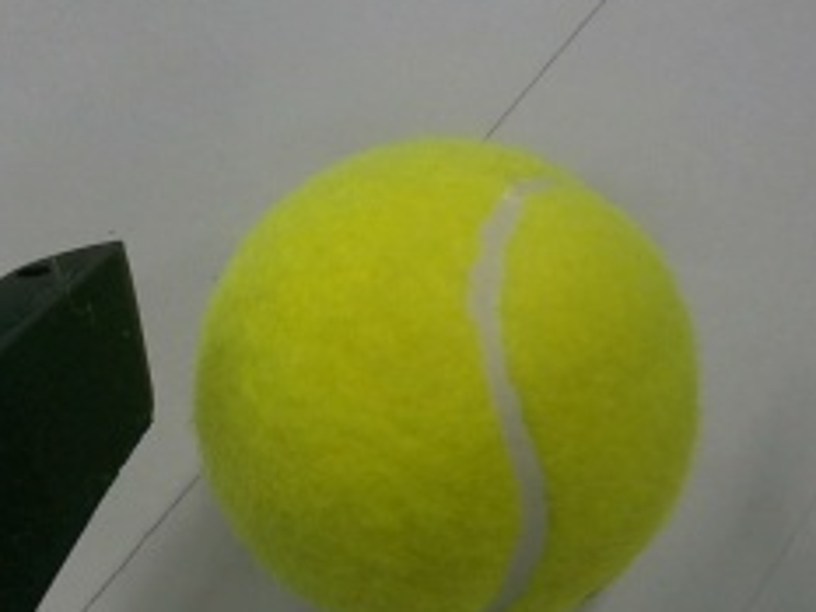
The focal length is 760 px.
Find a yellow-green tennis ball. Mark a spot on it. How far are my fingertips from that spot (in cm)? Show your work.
Where the fingertips would meet: at (492, 306), depth ≈ 10.8 cm
Yellow-green tennis ball: at (446, 379), depth ≈ 7.3 cm
Forward = object depth - fingertip depth = 7.3 - 10.8 = -3.5 cm
Right of the fingertips ≈ -0.6 cm
Down from the fingertips ≈ 0.8 cm
Total distance = √(forward² + right² + down²) = √((-3.5)² + (-0.6)² + 0.8²) = 3.6 cm
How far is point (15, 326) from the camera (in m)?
0.069
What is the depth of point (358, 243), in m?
0.078
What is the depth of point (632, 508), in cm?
8.5
